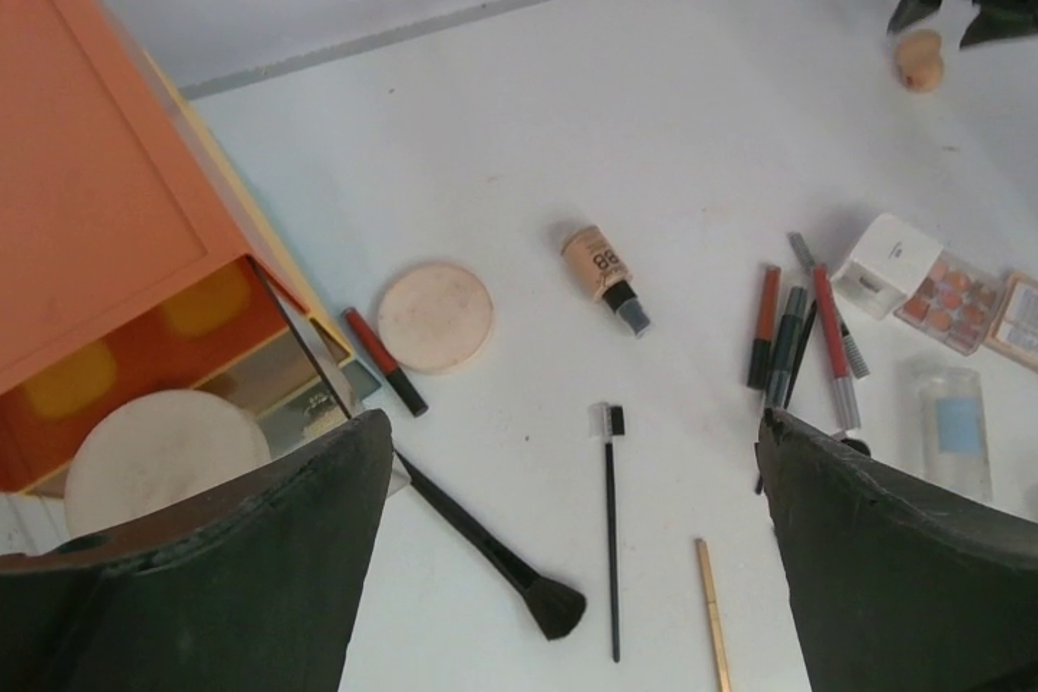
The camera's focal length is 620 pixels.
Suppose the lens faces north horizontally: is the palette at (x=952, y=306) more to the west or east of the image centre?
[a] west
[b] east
[b] east
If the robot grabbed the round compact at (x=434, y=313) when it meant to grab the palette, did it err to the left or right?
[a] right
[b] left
[b] left
